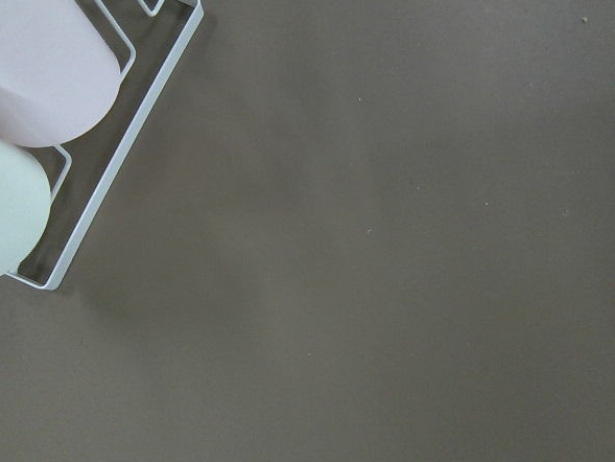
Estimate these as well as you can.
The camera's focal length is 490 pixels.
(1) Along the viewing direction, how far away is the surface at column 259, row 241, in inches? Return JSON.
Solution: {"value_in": 13.1}
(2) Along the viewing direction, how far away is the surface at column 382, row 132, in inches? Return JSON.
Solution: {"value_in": 13.7}
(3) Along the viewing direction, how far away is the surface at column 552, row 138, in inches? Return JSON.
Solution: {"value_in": 13.8}
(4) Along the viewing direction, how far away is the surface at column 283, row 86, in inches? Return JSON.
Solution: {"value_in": 13.9}
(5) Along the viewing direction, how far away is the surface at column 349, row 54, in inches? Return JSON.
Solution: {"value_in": 14.1}
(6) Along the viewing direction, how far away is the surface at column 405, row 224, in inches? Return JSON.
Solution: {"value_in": 13.3}
